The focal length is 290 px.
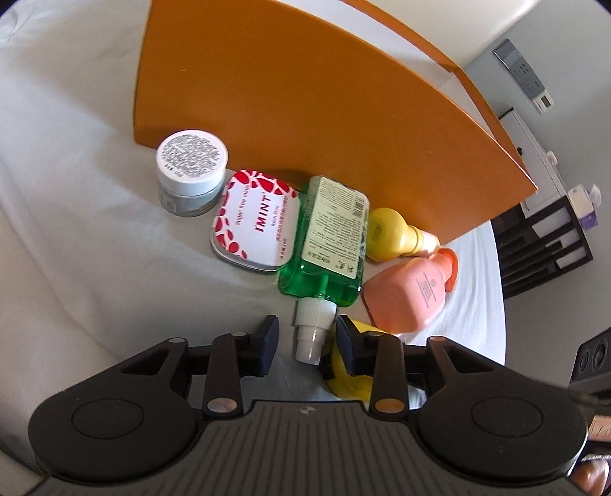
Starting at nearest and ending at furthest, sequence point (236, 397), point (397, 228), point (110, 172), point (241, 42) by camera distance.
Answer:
1. point (236, 397)
2. point (241, 42)
3. point (110, 172)
4. point (397, 228)

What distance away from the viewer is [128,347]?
117 millimetres

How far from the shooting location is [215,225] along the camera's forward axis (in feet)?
0.49

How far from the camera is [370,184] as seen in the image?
19.2 centimetres

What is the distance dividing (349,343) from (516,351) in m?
1.07

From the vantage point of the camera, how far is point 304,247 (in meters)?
0.16

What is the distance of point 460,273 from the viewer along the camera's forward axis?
0.27 metres

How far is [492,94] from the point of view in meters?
0.73

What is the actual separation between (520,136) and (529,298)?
586mm

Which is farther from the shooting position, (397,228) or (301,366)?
(397,228)

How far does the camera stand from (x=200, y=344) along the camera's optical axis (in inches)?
5.38

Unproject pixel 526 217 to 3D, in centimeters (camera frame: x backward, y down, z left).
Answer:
(-59.7, -9.5, -58.5)

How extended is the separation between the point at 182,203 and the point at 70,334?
0.10 m

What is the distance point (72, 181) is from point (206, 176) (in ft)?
0.30

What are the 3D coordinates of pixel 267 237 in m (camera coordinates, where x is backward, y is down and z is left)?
(-0.160, -0.008, 0.022)

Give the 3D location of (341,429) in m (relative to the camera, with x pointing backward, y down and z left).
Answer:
(-0.052, 0.038, -0.007)

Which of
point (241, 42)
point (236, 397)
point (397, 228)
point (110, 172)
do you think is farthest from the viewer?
point (397, 228)

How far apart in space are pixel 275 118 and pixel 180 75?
0.195ft

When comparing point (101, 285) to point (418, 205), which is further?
point (418, 205)

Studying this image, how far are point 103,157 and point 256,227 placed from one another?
11.5 centimetres

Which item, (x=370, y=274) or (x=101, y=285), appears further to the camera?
(x=370, y=274)

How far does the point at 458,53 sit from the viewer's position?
0.60m

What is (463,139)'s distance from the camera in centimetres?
14.8
